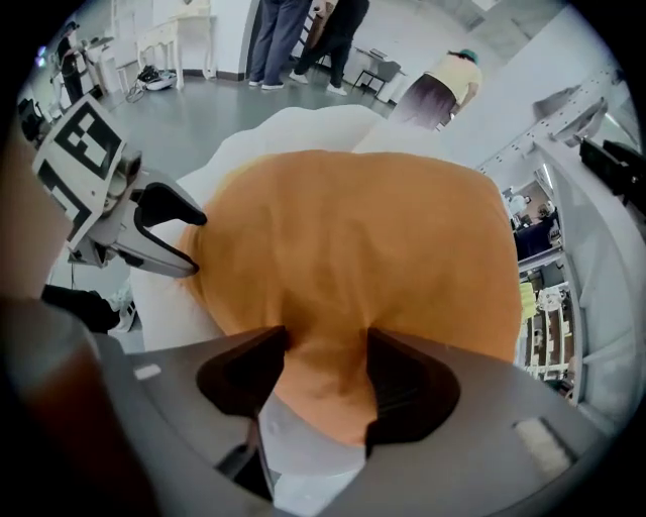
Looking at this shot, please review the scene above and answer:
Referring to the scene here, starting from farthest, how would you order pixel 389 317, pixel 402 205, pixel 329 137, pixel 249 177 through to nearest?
pixel 329 137 > pixel 249 177 > pixel 402 205 > pixel 389 317

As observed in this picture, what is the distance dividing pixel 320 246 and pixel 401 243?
0.200 feet

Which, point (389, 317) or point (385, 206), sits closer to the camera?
point (389, 317)

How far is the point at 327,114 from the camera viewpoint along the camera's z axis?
40.0 cm

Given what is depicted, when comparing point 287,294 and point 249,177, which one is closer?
point 287,294

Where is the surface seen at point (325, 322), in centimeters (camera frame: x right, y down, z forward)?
(0.0, 4.6, 9.9)

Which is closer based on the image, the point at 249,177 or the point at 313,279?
the point at 313,279

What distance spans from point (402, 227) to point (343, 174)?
0.07 m

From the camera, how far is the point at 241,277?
12.2cm

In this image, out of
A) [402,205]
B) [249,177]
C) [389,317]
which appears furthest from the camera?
[249,177]

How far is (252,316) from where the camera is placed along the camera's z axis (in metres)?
0.11

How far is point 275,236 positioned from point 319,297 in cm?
6.3

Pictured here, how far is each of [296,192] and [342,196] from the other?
4.5 cm

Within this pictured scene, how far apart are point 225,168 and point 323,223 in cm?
44.8

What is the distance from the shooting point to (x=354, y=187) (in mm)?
128

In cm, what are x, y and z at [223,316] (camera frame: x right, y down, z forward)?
(-9.3, 5.6, 11.8)

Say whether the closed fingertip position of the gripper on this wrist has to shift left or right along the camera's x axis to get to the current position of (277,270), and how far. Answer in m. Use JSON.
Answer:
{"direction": "left", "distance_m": 0.032}

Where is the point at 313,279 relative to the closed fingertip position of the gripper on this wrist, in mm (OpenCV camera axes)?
(-2, -35, 3)

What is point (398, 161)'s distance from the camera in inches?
5.26

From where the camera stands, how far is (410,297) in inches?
3.77

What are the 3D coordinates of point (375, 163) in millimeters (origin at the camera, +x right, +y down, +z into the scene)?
(50, -92, 135)

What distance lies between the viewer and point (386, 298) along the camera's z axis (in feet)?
0.32

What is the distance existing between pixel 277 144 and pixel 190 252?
419mm

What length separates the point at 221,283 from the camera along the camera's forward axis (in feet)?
0.45

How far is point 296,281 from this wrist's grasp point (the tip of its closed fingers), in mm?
37

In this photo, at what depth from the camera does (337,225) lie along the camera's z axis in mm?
118
